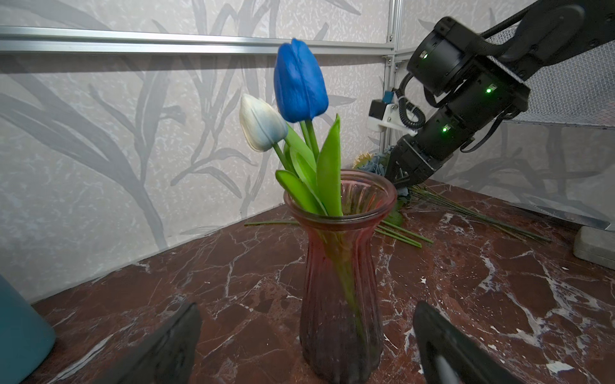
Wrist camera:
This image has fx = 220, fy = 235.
Q: Are you pointing at the white tulip at (x=263, y=124) closely enough that the miss is under 4.6 cm?
A: No.
Q: Are you pointing at the thin green tulip stem at (x=312, y=139) closely enough that the miss is under 3.1 cm?
A: No.
Q: Are you pointing at the blue tulip at (x=302, y=98) closely enough that the miss is under 3 cm?
A: No.
Q: Are you pointing at the vase at (x=340, y=327) closely enough that the miss is under 5 cm?
A: No.
Q: How far forward along the approach axis does the white tulip at (x=263, y=124) sit relative to the gripper's fingertips in centimetres?
A: 11.2 cm along the approach axis.
